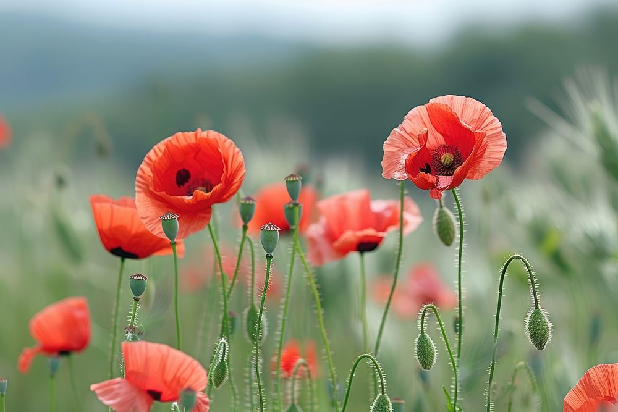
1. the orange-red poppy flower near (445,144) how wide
around 66 mm
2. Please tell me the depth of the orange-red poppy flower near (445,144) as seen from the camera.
around 650 mm
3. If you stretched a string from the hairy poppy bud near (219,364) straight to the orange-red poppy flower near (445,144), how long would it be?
around 180 mm
